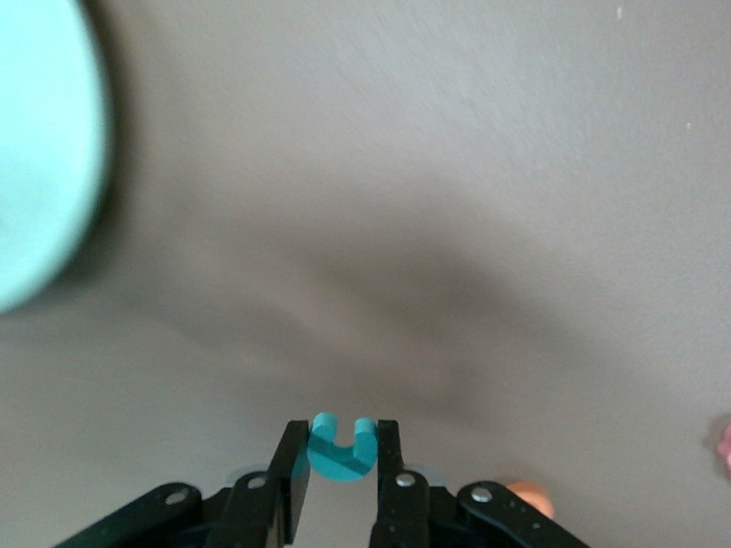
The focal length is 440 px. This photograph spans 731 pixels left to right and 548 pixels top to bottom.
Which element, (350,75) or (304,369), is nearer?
(350,75)

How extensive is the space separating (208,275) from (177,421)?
82mm

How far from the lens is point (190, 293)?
0.679 ft

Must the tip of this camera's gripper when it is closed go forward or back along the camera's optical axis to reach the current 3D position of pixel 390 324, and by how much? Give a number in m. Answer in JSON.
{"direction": "forward", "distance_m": 0.034}

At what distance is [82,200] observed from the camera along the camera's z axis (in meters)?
0.174

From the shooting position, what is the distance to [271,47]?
175mm

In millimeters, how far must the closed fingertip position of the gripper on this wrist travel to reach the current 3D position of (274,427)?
68

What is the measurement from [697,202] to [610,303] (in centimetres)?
5.0

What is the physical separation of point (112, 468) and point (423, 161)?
0.230 m

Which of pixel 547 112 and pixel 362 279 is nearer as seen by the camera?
pixel 547 112

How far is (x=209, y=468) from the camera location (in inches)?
9.12

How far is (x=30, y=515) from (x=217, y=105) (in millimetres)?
260

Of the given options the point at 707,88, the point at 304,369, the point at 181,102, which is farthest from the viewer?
the point at 304,369

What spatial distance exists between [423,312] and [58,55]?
0.611 ft

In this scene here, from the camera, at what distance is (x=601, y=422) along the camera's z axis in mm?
198

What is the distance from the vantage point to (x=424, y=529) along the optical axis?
0.300 ft

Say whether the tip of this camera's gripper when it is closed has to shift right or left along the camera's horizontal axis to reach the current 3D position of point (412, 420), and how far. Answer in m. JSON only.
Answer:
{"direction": "right", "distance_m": 0.031}

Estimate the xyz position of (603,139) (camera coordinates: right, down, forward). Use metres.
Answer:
(0.090, -0.053, 0.169)

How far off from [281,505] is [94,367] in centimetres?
15.9

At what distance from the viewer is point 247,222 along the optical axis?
195 millimetres

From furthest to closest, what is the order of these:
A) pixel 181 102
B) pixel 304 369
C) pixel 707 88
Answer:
pixel 304 369, pixel 181 102, pixel 707 88

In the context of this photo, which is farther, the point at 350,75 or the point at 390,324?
the point at 390,324

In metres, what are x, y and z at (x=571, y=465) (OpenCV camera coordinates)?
(0.095, 0.087, 0.205)

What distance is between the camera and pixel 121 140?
0.192 metres

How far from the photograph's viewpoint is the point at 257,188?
19.0 centimetres

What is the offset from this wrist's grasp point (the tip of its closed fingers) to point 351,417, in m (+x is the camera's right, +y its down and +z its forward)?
(0.002, 0.004, 0.049)

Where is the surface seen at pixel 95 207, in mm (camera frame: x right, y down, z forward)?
(-125, -33, 201)
